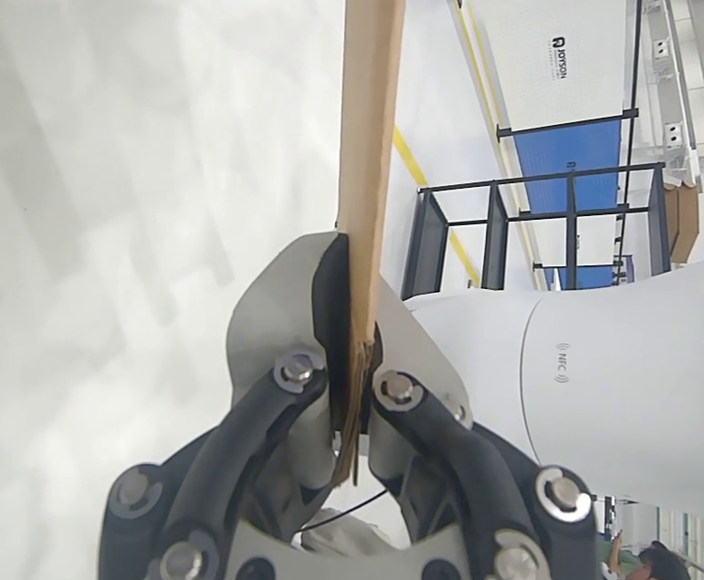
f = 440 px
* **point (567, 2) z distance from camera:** 2.719 m
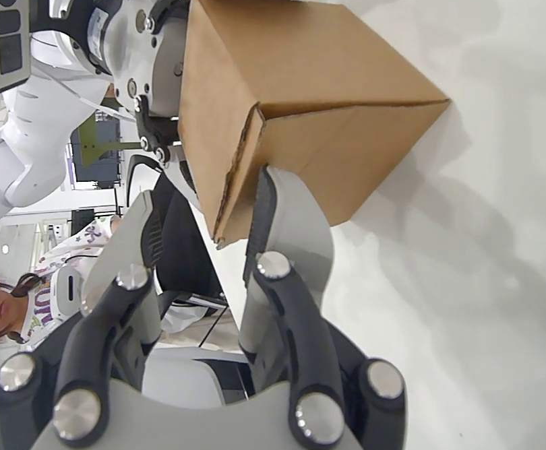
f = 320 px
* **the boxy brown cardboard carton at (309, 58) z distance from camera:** 0.115 m
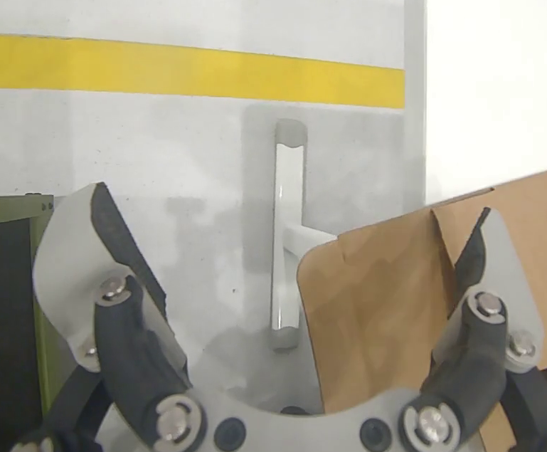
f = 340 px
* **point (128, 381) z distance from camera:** 0.073 m
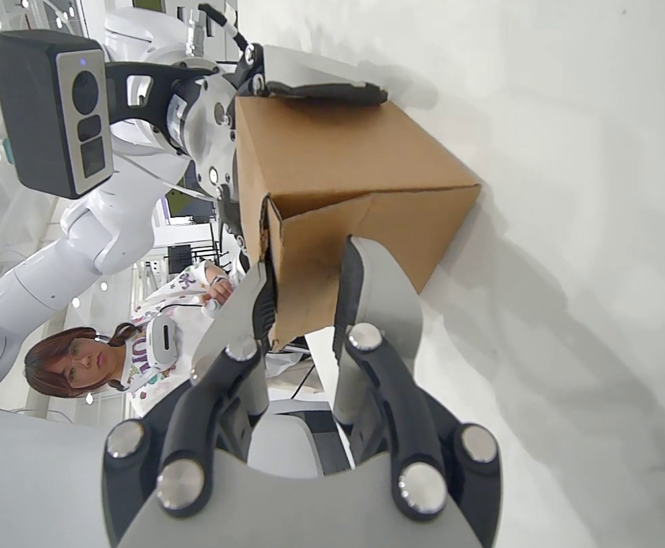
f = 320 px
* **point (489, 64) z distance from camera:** 0.107 m
